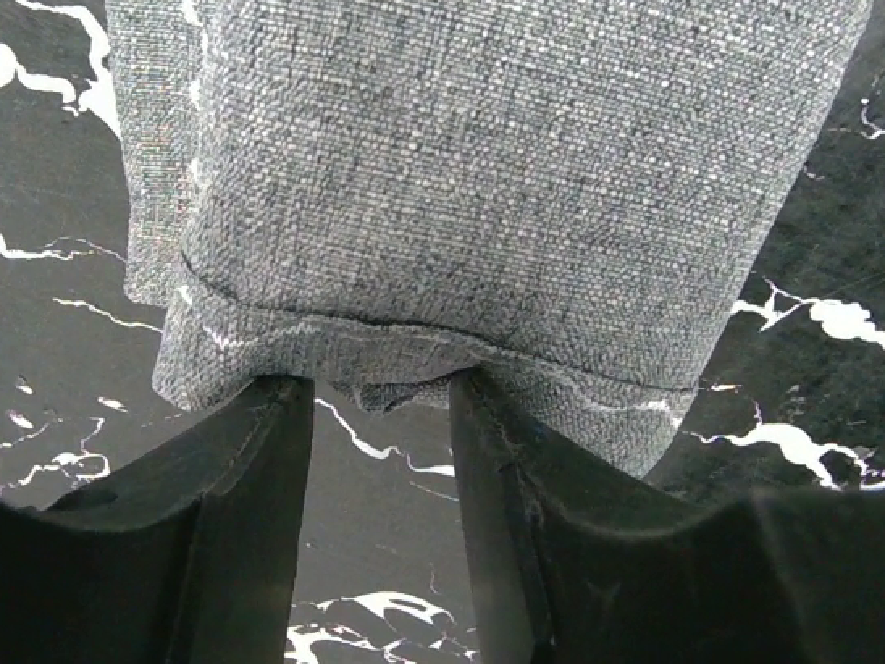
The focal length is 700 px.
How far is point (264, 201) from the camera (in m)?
0.10
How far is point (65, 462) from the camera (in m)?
0.19
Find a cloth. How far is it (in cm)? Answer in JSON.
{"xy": [475, 94], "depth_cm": 9.8}
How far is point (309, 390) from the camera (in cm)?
13.5
